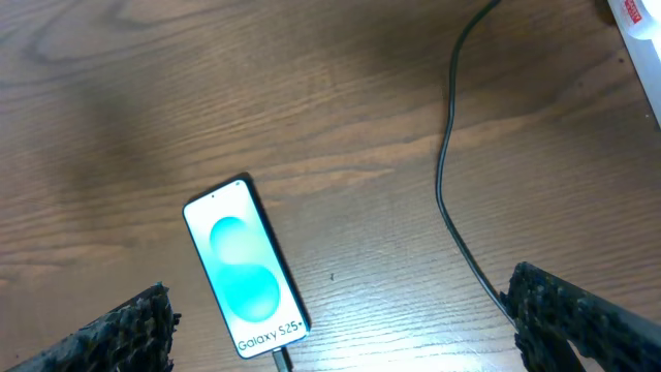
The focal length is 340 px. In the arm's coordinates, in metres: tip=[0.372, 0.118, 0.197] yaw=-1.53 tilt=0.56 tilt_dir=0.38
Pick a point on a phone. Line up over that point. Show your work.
Phone: at (230, 230)
Where the gripper would land: (376, 245)
Gap right in the image ~ -0.136 m
Gap up in the image ~ 0.013 m
Image right, in the arm's axes = (cos(yaw), sin(yaw)) = (cos(-1.53), sin(-1.53)) = (0.041, -0.999)
Image up, in the arm's axes = (-sin(yaw), cos(yaw)) = (0.999, 0.041)
Move = gap right * image right + gap up * image up = -0.136 * (0.041, -0.999) + 0.013 * (0.999, 0.041) = (0.007, 0.136) m
Target = tip + move = (0.372, 0.118) + (0.007, 0.136) = (0.379, 0.254) m
Length of the move = sqrt(0.007**2 + 0.136**2) = 0.136 m
Lined up already (within 0.02 m)? 0.136 >= 0.02, so no
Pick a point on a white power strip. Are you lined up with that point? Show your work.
White power strip: at (643, 48)
Where the gripper would land: (376, 245)
Gap right in the image ~ 0.197 m
Gap up in the image ~ 0.149 m
Image right, in the arm's axes = (cos(yaw), sin(yaw)) = (cos(-1.53), sin(-1.53)) = (0.041, -0.999)
Image up, in the arm's axes = (-sin(yaw), cos(yaw)) = (0.999, 0.041)
Move = gap right * image right + gap up * image up = 0.197 * (0.041, -0.999) + 0.149 * (0.999, 0.041) = (0.157, -0.191) m
Target = tip + move = (0.372, 0.118) + (0.157, -0.191) = (0.529, -0.073) m
Length of the move = sqrt(0.157**2 + (-0.191)**2) = 0.247 m
Lined up (within 0.02 m)? 0.247 >= 0.02, so no
